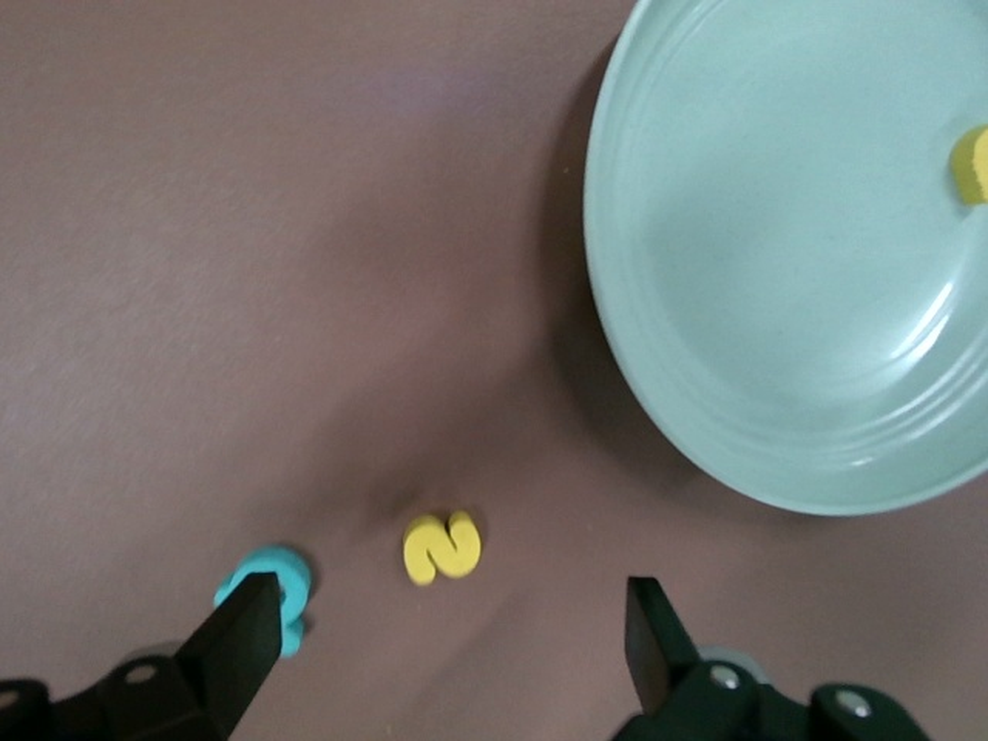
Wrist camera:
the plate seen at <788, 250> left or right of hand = right
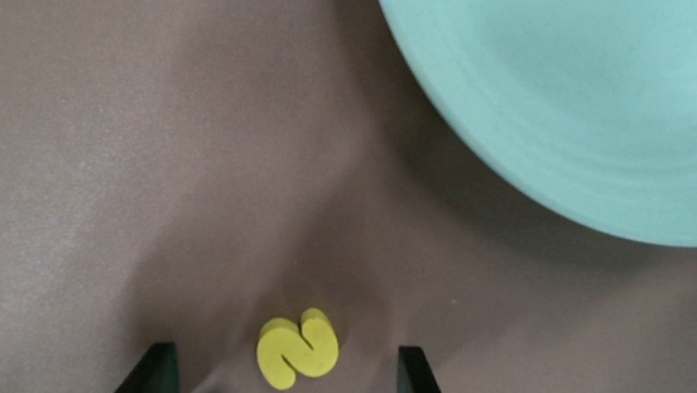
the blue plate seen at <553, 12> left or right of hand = right
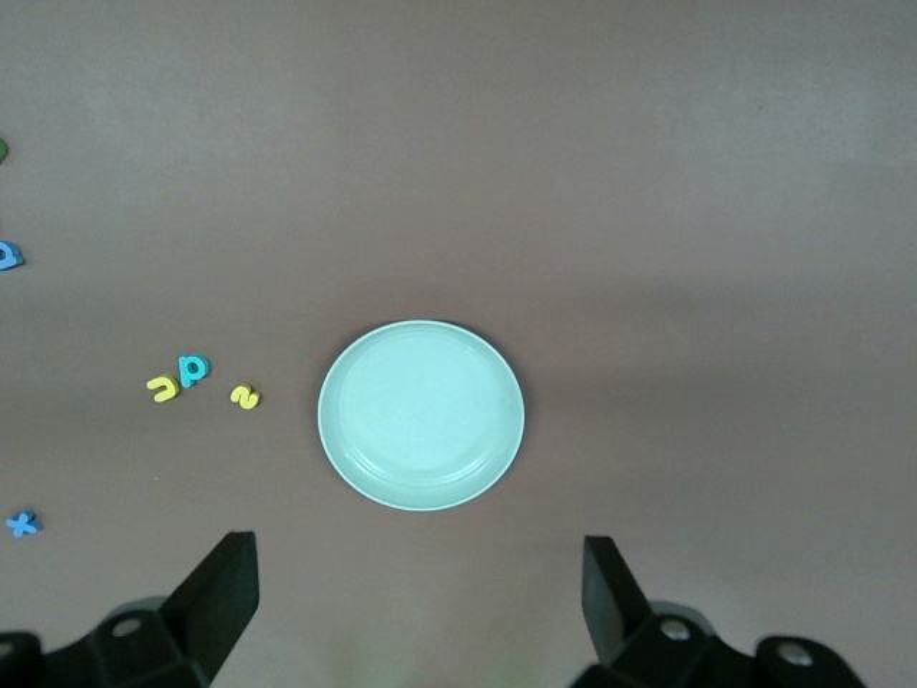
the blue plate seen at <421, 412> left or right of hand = left
